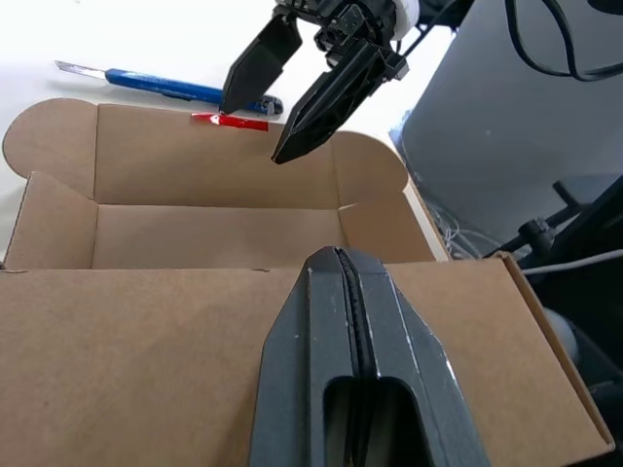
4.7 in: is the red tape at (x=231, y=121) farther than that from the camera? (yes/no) Yes
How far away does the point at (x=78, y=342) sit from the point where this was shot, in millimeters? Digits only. 85
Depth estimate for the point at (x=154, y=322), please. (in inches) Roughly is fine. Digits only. 4
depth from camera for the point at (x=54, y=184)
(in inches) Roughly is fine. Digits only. 8
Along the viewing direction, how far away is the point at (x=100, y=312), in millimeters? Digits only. 91
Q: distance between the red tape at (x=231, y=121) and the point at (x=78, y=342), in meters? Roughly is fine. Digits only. 0.18
